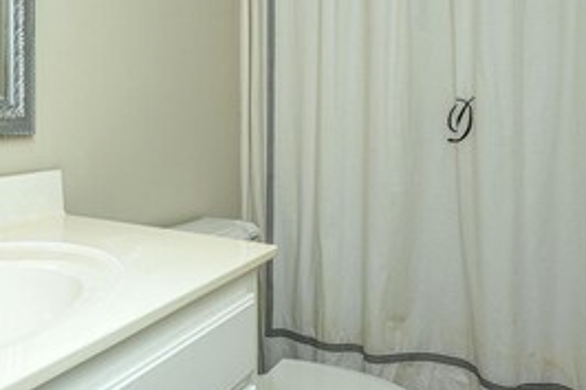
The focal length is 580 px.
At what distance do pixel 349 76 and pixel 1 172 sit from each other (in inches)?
40.9

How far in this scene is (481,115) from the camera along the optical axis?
162cm

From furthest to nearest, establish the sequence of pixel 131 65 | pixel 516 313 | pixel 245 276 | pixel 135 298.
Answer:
pixel 516 313 > pixel 131 65 > pixel 245 276 > pixel 135 298

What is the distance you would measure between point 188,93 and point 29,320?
90 centimetres

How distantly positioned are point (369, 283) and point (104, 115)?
0.92 metres

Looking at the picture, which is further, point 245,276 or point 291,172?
point 291,172

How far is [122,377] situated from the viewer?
0.70m

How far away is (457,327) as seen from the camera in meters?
1.75

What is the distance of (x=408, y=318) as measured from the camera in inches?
70.5

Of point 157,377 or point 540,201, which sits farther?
point 540,201

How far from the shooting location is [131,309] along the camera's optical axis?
709 millimetres

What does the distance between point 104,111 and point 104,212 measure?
24 centimetres

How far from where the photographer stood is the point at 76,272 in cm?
90

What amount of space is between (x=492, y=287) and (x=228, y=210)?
2.55ft

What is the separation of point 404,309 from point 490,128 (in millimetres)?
571

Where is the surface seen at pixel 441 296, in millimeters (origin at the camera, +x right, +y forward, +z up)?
(396, 1749, -265)

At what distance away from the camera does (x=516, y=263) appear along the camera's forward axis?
5.43 feet

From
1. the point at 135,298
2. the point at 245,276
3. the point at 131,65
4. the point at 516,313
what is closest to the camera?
the point at 135,298

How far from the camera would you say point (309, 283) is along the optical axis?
1.89 m

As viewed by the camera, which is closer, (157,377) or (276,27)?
(157,377)

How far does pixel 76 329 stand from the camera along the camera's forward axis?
642mm

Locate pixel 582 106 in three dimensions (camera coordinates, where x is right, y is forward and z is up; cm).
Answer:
(71, 155, 23)

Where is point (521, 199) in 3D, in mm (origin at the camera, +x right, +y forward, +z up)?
(576, 1623, 4)
